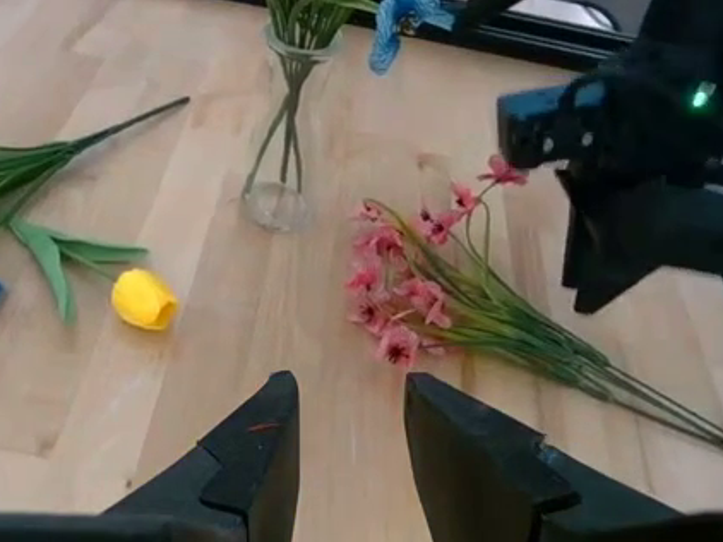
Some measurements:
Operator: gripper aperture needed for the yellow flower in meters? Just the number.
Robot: 0.041
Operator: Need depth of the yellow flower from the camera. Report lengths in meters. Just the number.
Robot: 0.335
